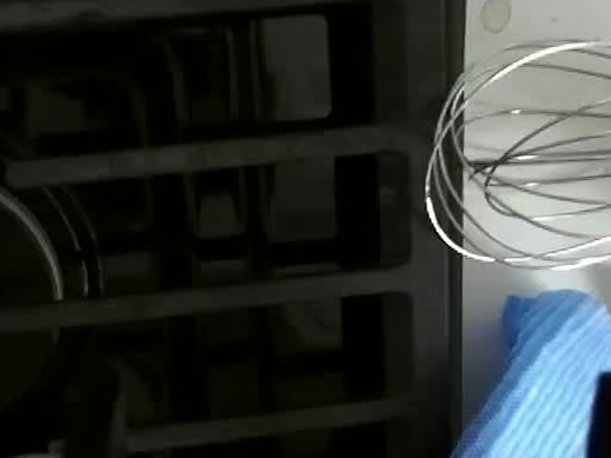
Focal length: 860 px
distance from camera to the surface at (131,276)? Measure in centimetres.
Around 33.7 cm.
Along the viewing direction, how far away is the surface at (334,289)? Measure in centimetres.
31.5 cm from the camera.
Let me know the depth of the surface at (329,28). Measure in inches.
It's 12.6 in away.
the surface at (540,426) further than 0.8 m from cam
No
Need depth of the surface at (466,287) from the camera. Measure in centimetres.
36.2 cm, roughly.
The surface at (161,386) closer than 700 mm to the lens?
Yes
